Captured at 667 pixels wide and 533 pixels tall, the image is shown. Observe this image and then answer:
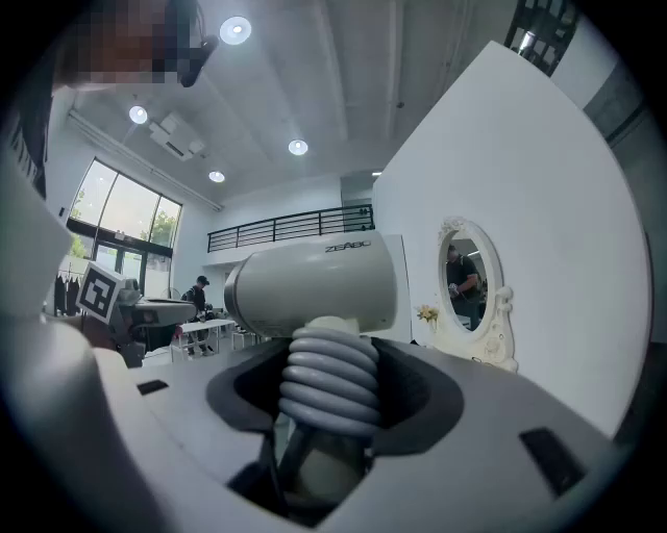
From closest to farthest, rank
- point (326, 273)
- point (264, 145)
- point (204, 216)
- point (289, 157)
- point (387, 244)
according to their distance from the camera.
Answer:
point (326, 273)
point (387, 244)
point (264, 145)
point (289, 157)
point (204, 216)

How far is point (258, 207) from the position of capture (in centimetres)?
509.0

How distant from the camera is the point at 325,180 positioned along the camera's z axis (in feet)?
15.944

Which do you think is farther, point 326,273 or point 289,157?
point 289,157

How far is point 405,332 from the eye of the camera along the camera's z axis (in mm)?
1666

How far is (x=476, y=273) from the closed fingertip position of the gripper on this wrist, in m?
0.884

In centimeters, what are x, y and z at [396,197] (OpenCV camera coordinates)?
(85.0, -88.7, 187.5)

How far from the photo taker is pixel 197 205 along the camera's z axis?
15.333 ft

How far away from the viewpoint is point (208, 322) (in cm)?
234.0

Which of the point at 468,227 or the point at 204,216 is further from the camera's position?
the point at 204,216

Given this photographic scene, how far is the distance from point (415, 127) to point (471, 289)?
5.792 metres

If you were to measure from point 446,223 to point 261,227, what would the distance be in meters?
5.213

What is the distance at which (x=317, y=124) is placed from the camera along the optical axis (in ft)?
11.993

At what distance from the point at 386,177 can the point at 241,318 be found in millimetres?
2730

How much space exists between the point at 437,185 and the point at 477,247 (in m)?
0.578

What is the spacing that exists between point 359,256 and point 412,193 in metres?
1.616

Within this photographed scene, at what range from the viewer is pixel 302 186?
4.942 m

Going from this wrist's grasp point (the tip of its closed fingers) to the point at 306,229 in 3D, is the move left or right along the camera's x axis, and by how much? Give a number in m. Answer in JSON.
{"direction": "left", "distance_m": 0.728}

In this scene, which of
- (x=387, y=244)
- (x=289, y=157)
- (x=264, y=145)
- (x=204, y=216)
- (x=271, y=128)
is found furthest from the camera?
(x=204, y=216)

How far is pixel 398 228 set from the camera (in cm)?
197.4

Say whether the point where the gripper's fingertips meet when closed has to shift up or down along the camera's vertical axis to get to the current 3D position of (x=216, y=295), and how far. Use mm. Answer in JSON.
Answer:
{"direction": "down", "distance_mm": 1179}

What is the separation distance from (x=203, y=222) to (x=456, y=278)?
287.51 inches

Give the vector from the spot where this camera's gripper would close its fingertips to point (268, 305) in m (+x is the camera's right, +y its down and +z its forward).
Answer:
(-0.038, -0.024, 0.000)

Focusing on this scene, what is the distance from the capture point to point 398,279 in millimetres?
1788

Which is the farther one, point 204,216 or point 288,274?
point 204,216

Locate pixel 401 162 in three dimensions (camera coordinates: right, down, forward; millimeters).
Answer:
(777, -1132, 1475)

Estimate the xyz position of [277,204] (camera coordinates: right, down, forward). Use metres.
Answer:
(-1.816, -2.046, 4.964)
